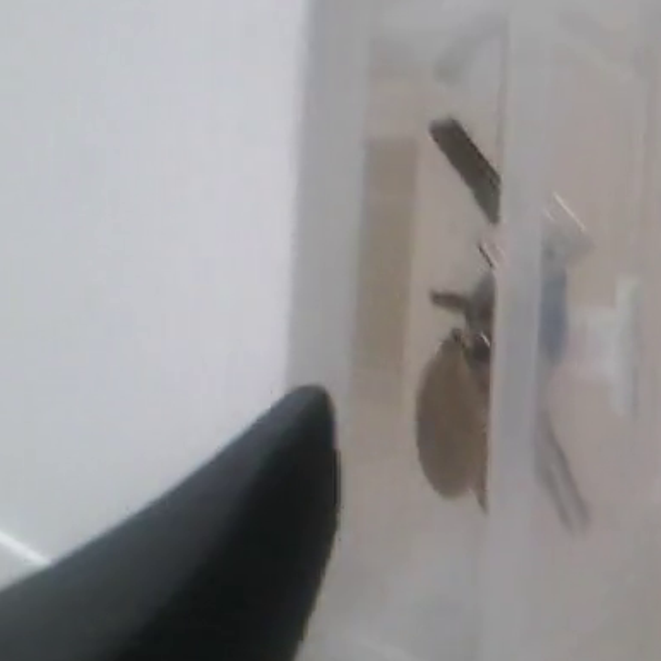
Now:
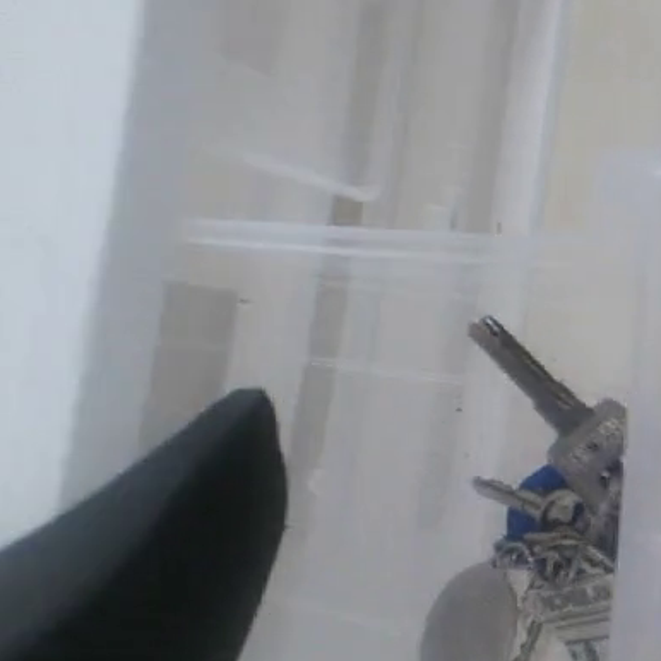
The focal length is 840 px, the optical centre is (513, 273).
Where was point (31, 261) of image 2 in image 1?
[240, 81]
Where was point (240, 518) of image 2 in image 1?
on the gripper
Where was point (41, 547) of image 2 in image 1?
on the gripper
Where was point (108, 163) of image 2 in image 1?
out of view
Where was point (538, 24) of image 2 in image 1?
out of view
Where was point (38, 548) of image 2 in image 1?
on the gripper
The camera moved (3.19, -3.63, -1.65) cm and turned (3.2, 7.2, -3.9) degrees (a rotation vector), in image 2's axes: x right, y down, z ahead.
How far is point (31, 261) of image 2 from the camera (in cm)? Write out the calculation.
In image 1: (240, 81)
Lens distortion: small
With the camera's turn undone = (240, 81) rotated by (-3.2, -7.2, 3.9) degrees = (135, 99)
Shift in y = 99 - 261 = -162 px
Pixels from centre = 99 - 273 = -174 px
Depth = (focal length * move down - pixels from centre * move ahead) / shift = (840 * (-3.63) - (-174) * (-1.65)) / (-162) = (-3049.2 - 287.1) / (-162) = -3336.3 / (-162) = 20.6 cm
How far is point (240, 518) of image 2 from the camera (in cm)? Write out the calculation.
In image 1: it moves with the camera, so can't triangulate
Estimated depth ~ 11.4 cm
